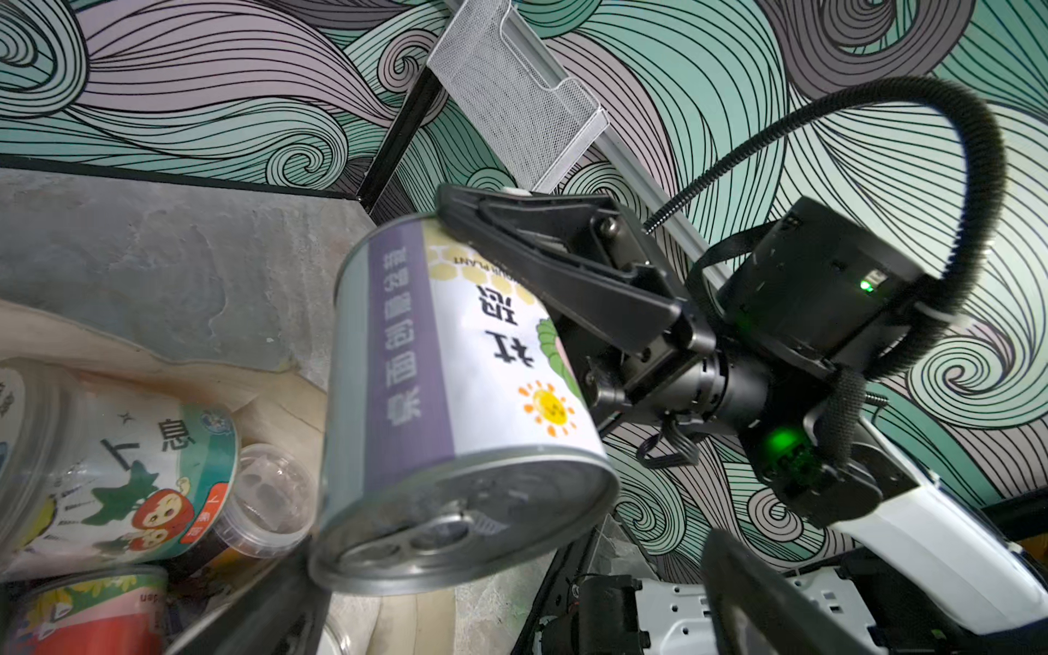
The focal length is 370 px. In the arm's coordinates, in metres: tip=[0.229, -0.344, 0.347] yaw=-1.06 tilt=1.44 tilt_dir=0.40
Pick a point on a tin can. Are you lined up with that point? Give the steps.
Tin can: at (434, 428)
Spot straight below the gripper: (476, 567)
Error right in the picture ≈ -0.039 m
Error up in the picture ≈ -0.001 m
Picture right, in the arm's axes = (cos(yaw), sin(yaw)) = (cos(-1.06), sin(-1.06)) = (0.489, -0.872)
Picture up, in the arm's axes = (-sin(yaw), cos(yaw)) = (0.872, 0.489)
Move = error right * picture right + error up * picture up = -0.039 * (0.489, -0.872) + (-0.001) * (0.872, 0.489) = (-0.020, 0.034) m
New position = tip + move = (0.229, -0.344) + (-0.020, 0.034) = (0.209, -0.310) m
Distance to move = sqrt((-0.020)^2 + 0.034^2) = 0.039 m
Lined up (within 0.02 m)? 0.039 >= 0.02, so no
